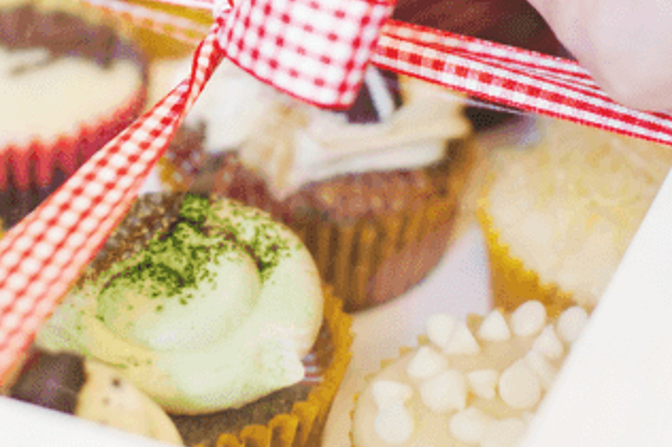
(1) How far should the jaws open to grab the cupcake with green sprinkles at (213, 326)? Reply in plain English.
Solution: I'd say 5.8 cm.
(2) What is the length of the cupcake with white frosting at (337, 173) at its widest or tallest, whichever is longer? Reply in plain English.
Solution: Around 6.5 cm long.
(3) what depth is the cupcake with green sprinkles at (213, 326) at
Reply in plain English.
Solution: Roughly 45.3 cm from the viewpoint.
(4) How long is the cupcake liner at (341, 241) physically? Reply in plain English.
Solution: I'd say 6.5 cm.
